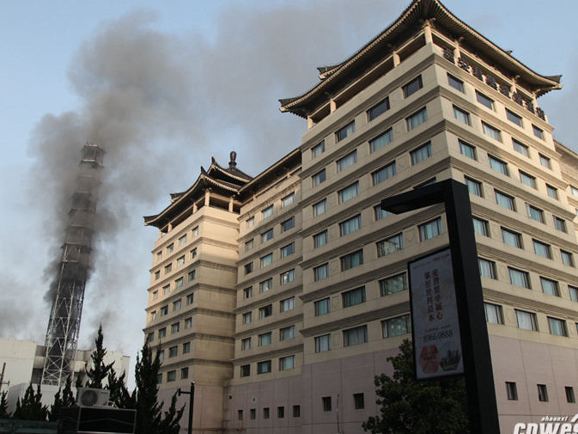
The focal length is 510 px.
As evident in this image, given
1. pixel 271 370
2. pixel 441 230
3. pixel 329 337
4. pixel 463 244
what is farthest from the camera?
pixel 271 370

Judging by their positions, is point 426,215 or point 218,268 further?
point 218,268

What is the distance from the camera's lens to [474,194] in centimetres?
3196

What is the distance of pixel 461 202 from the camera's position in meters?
8.77

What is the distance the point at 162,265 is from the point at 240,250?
1249 centimetres

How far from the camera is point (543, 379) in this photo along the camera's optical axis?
30027 mm

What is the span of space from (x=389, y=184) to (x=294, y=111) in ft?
52.2

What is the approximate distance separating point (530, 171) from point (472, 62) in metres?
9.11

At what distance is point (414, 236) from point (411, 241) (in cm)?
32

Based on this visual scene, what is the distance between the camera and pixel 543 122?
40.9m

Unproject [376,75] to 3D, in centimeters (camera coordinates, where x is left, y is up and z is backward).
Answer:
(-691, 1119, -4024)

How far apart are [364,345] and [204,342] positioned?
76.3 feet

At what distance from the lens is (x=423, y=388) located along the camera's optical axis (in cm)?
2244

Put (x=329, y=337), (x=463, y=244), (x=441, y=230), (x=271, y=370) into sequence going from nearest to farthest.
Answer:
(x=463, y=244)
(x=441, y=230)
(x=329, y=337)
(x=271, y=370)

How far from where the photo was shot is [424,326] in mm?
9102

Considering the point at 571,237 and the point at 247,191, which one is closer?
the point at 571,237

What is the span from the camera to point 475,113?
114 feet

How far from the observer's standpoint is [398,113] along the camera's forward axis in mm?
35718

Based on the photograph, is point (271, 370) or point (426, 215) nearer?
point (426, 215)

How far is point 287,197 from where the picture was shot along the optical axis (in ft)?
166

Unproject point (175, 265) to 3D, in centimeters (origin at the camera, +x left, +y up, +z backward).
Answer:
(1328, -571, -6039)

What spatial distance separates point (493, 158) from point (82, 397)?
29.5 metres

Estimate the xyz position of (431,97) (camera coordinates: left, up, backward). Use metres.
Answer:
(-9.36, 7.84, -33.51)
